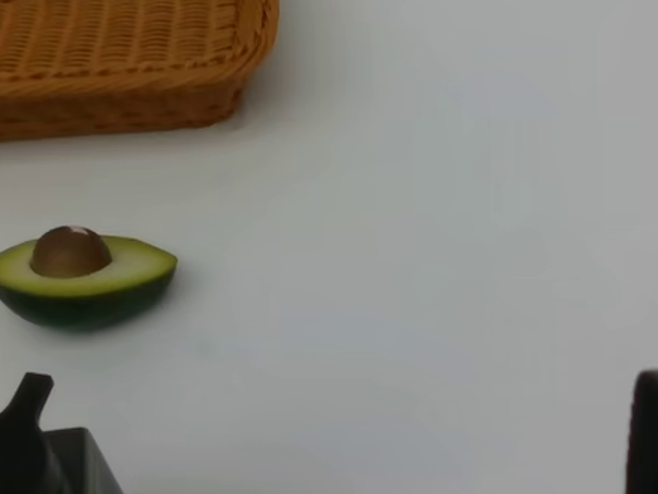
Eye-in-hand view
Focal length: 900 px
Question: Relative to my gripper, is the pump bottle on the left or the right?
Answer: left

Question: Looking at this photo, what's the depth of the tan basket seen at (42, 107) in inches? Number only.
Answer: 20.4

Question: In the wrist image, what vertical offset does the pump bottle have from the end effector's pointing axis in inches?
Answer: 4.5 down

